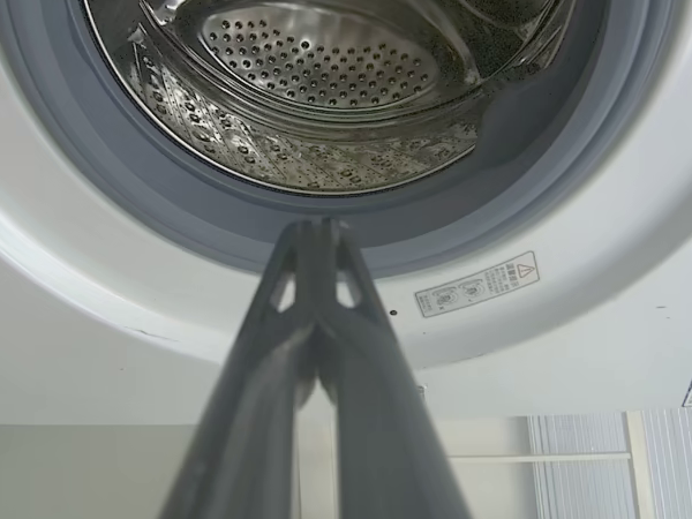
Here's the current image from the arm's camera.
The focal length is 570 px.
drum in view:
Yes
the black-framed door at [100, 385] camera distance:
Not found
